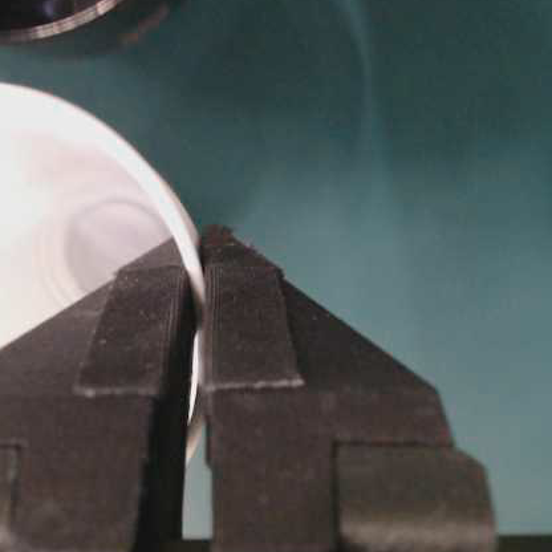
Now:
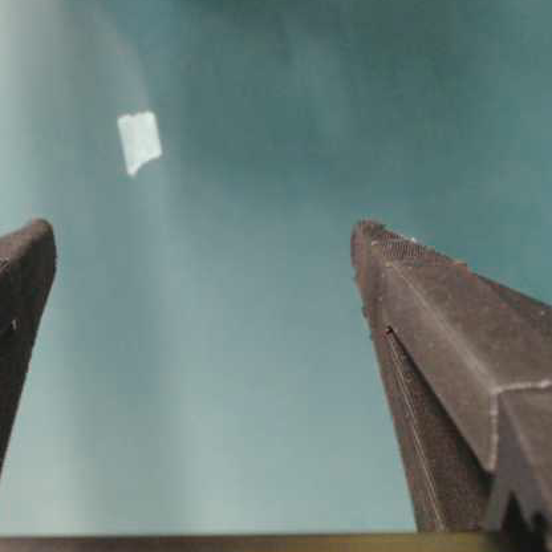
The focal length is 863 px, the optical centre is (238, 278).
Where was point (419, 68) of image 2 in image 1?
[433, 161]
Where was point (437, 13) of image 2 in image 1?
[457, 89]
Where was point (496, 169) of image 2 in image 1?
[525, 285]
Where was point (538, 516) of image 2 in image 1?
on the gripper
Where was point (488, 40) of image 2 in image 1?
[522, 122]
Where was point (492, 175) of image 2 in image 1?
[520, 293]
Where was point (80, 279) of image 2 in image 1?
hidden
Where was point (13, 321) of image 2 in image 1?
on the gripper
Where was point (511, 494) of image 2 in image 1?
on the gripper
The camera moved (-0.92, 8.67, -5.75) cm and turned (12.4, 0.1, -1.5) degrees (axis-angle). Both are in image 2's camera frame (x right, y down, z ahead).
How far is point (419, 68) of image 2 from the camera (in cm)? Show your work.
Same point in image 1: (433, 161)
Lens distortion: small
Without the rotation = (433, 161) rotated by (-12.4, -0.1, 1.5) degrees = (431, 354)
Disparity in y = 354 - 68 = 286 px
Pixels from centre = 354 - 278 = 76 px
Depth = (focal length * move down - pixels from centre * move ahead) / disparity = (863 * 8.67 - 76 * (-5.75)) / 286 = (7482.21 - (-437)) / 286 = 7919.21 / 286 = 27.7 cm
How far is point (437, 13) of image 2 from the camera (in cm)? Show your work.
Same point in image 1: (457, 89)
Lens distortion: small
Without the rotation = (457, 89) rotated by (-12.4, -0.1, 1.5) degrees = (453, 284)
Disparity in y = 284 - 13 = 271 px
Pixels from centre = 284 - 278 = 6 px
Depth = (focal length * move down - pixels from centre * move ahead) / disparity = (863 * 8.67 - 6 * (-5.75)) / 271 = (7482.21 - (-34.5)) / 271 = 7516.71 / 271 = 27.7 cm
